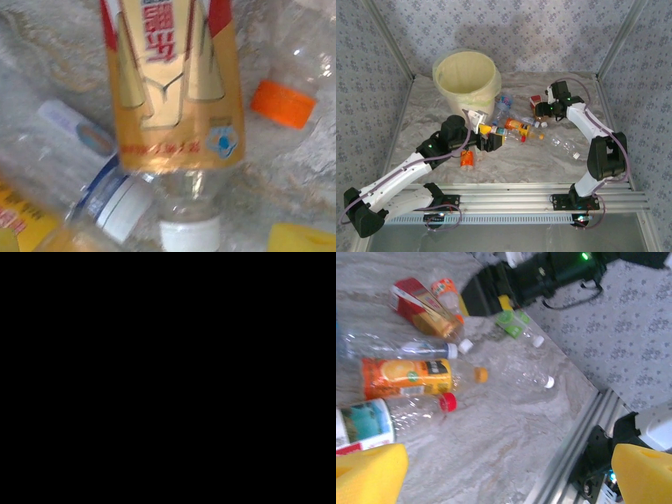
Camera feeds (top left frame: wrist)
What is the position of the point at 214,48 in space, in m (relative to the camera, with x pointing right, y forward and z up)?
(0.021, 0.155, 0.035)

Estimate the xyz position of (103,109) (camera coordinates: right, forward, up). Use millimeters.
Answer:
(-42, 221, 11)

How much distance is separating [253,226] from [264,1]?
136mm

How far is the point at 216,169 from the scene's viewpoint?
156 mm

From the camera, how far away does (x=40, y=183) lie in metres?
0.193

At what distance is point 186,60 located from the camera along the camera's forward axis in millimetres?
151

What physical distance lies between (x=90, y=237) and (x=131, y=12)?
12.4 centimetres

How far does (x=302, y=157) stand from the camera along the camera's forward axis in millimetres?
207

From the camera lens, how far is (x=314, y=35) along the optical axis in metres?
0.166

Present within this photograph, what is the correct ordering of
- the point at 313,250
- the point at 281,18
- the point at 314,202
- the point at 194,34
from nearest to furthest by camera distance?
the point at 313,250 < the point at 194,34 < the point at 281,18 < the point at 314,202

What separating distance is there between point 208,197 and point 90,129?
0.293 feet

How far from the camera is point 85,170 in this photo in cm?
20.4

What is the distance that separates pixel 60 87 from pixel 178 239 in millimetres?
124

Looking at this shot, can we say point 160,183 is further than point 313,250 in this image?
Yes

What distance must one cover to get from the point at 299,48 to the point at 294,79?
0.62 inches

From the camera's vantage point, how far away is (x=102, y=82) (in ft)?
0.727

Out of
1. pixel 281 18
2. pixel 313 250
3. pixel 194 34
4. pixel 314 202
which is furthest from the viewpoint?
pixel 314 202

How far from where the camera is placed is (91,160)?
21.1 cm

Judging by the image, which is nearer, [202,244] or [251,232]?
[202,244]

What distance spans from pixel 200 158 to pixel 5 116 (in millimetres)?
140

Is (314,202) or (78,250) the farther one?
(314,202)

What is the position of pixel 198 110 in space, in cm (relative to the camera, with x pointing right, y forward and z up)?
(1.3, 15.1, 0.7)

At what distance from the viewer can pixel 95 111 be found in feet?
0.727
